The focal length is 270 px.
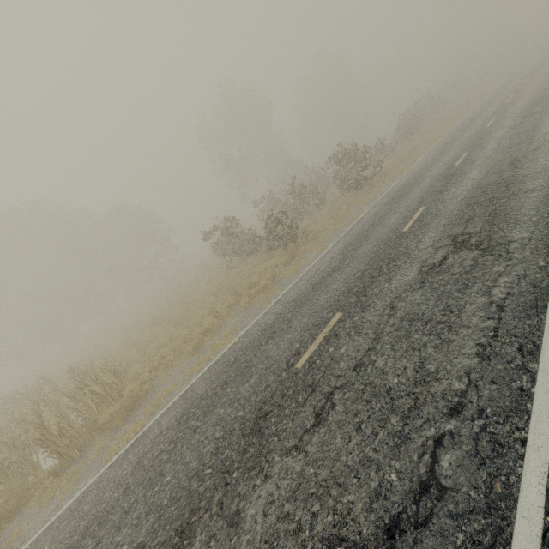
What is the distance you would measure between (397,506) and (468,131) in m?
20.5

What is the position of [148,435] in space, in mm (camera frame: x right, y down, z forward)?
(-3046, 3898, 6652)

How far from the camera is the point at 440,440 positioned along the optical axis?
317 centimetres

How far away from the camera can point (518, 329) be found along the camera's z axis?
3.87 metres

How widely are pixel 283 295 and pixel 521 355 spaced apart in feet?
23.0

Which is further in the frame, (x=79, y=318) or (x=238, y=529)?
(x=79, y=318)

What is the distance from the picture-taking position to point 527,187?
7.11m

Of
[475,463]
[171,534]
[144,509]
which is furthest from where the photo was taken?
[144,509]

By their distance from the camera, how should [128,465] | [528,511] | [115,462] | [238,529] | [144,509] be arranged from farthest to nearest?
[115,462]
[128,465]
[144,509]
[238,529]
[528,511]

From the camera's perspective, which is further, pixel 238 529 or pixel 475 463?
pixel 238 529

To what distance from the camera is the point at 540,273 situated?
14.9 feet

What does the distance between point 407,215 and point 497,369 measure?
7.32 metres

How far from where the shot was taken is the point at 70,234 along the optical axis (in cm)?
3244

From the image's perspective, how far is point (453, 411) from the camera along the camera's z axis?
3373mm

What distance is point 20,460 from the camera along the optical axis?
856cm

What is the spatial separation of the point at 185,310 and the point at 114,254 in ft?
73.5

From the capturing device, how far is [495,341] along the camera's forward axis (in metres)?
3.89

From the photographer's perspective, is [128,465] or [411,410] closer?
[411,410]

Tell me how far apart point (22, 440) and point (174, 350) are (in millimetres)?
5245

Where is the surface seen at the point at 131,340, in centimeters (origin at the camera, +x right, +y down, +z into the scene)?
(-883, 411, 1697)

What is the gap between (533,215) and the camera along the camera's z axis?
597cm
